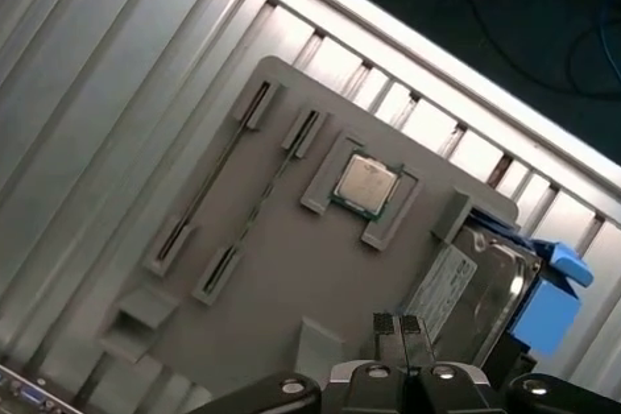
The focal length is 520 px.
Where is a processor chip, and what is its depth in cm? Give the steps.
Position in the image: (364, 189)
Edge pixels: (354, 209), (378, 161)
Apparent size = √((378 − 354)² + (209 − 161)²) = 54 px
Physical size ≈ 3.6 cm
Distance from the camera = focal length × physical size ÷ apparent size = 520 × 3.6 ÷ 54 = 34.7 cm
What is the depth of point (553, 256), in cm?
20.8
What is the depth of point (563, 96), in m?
1.218
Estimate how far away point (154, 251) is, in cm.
32.8
